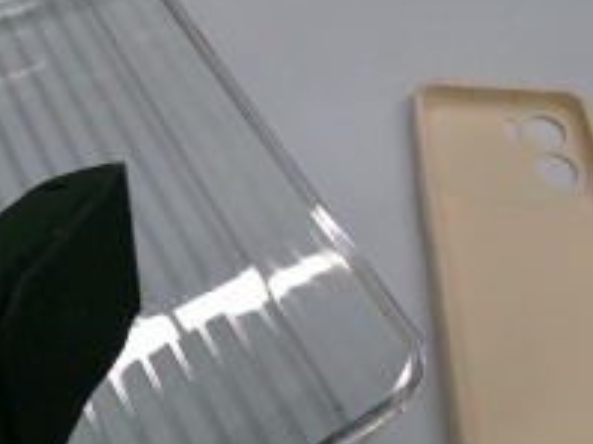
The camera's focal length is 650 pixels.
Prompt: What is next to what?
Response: The beige phone case is to the right of the clear ribbed tray.

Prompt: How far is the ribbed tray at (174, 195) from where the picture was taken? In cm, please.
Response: ~24.7 centimeters

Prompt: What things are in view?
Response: Clear ribbed tray, beige phone case, dark gripper finger

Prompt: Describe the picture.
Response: A clear ribbed plastic tray and a beige phone case lie on a plain grey surface, with a dark gripper finger at the left edge.

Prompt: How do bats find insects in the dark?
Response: Many bats make high-pitched calls and listen for the echoes.

